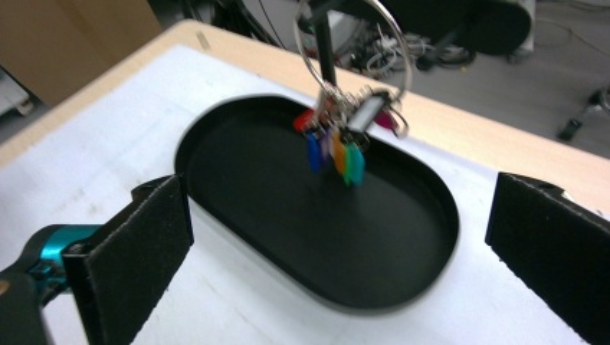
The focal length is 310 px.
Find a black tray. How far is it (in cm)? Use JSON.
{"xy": [402, 281], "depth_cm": 25.5}
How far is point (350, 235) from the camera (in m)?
0.29
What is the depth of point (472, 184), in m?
0.30
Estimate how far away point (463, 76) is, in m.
1.30
